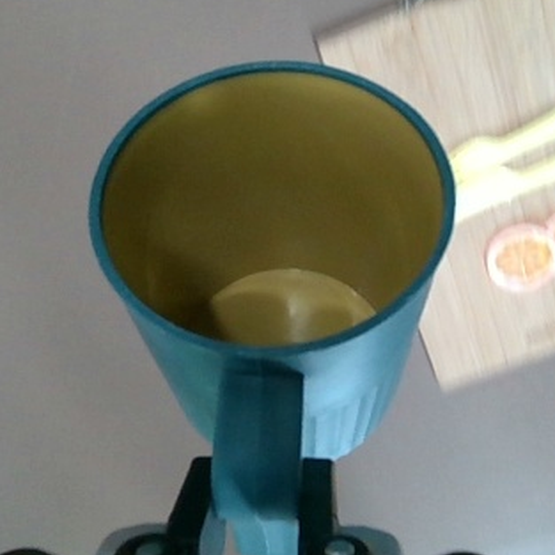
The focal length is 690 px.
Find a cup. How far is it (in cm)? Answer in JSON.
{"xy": [270, 277], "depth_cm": 24.0}
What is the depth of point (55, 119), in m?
0.498
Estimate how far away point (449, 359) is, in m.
0.623
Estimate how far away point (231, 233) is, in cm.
21.6
